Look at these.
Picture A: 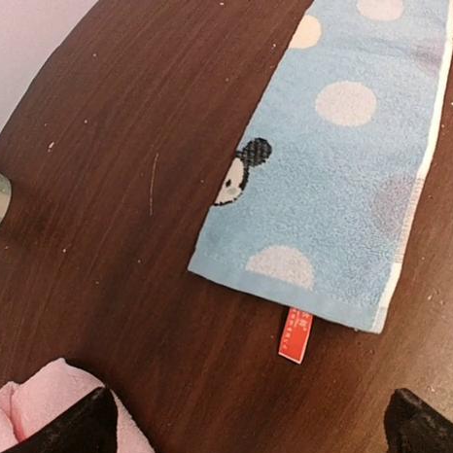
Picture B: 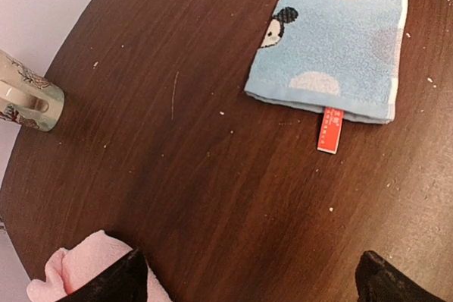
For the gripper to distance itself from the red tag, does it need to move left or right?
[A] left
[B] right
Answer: A
